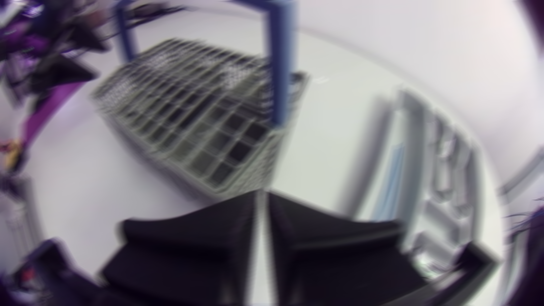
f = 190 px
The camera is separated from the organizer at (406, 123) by 13.3 inches.
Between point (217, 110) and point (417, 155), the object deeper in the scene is point (417, 155).
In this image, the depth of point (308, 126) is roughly 12.2 inches.
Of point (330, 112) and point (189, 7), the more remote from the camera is point (189, 7).
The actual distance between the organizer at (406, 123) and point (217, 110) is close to 15.6 inches.
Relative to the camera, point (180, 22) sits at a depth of 23.6 inches.
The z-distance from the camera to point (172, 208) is 8.4 inches.
